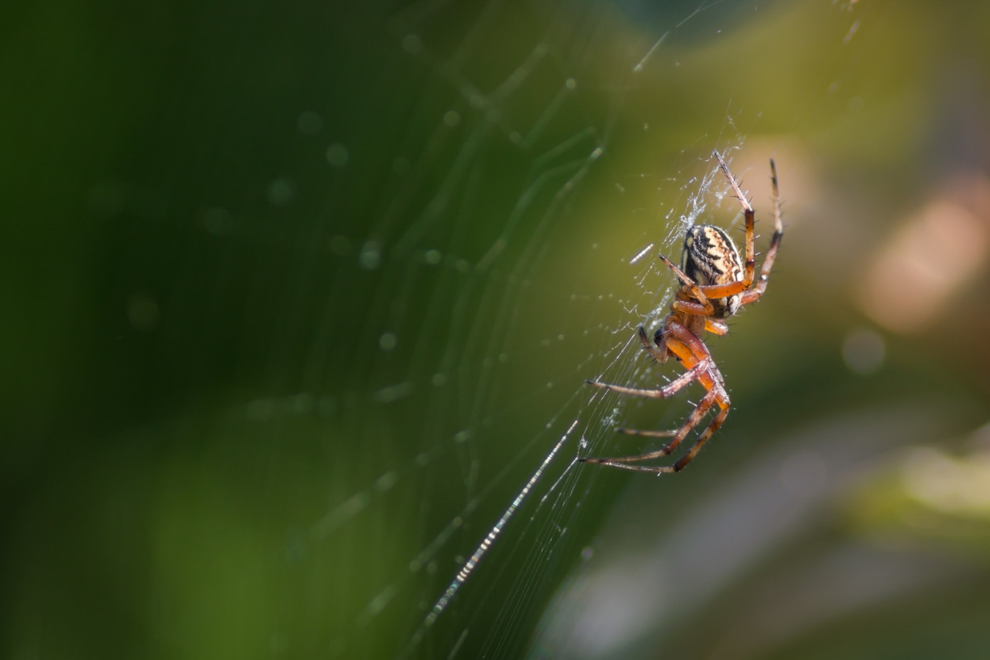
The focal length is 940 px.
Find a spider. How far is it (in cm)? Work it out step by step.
Position in the image: (696, 317)
Edges: (646, 468), (770, 163)
Span in the image = sqrt((770 - 646)^2 + (468 - 163)^2) = 329 px
True span ≈ 2.2 cm
Distance from the camera = focal length * true span / span in the image = 940 * 2.2 / 329 = 6.3 cm
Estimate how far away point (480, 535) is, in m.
0.052
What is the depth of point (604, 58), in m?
0.054
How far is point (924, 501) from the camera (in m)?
0.044
